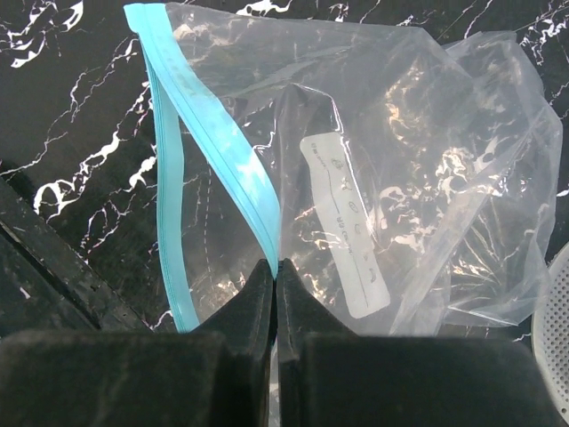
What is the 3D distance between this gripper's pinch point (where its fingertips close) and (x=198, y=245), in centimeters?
16.7

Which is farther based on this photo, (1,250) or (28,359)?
(1,250)

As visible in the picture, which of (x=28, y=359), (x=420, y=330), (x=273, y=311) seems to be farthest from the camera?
(x=420, y=330)

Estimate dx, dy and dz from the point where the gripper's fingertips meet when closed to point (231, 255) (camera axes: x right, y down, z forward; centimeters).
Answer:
(-3.8, 1.3, 15.3)

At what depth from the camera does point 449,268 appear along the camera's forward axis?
0.300 metres

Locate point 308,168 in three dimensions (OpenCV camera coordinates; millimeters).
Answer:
(19, -36, 307)

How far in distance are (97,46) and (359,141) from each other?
8.98 inches

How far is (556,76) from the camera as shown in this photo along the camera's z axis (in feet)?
1.026

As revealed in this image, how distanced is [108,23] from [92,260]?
0.194 meters

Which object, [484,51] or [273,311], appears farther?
[484,51]

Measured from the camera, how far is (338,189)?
1.003ft

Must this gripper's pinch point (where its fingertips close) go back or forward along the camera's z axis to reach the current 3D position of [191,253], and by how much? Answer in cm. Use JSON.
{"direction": "forward", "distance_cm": 15.4}

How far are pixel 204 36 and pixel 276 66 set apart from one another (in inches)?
2.50

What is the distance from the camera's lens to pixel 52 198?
30.5 cm

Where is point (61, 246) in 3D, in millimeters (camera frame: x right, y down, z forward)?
(-178, 27, 304)

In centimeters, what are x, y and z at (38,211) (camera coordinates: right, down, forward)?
(-19.7, -0.2, 30.5)

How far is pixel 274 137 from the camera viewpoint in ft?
1.015

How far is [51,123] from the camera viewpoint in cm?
30.9

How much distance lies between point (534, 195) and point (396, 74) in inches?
5.72

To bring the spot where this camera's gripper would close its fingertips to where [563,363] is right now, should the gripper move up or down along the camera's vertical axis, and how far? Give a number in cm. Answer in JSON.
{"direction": "down", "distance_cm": 9.1}

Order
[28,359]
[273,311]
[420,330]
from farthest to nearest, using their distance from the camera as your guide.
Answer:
[420,330]
[273,311]
[28,359]

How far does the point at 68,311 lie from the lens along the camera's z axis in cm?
30.3

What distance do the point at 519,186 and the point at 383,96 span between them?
129 mm

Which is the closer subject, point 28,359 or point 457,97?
point 28,359

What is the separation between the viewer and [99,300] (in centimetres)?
30.3

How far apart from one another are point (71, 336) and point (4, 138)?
0.352m

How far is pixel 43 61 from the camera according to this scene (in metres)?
0.313
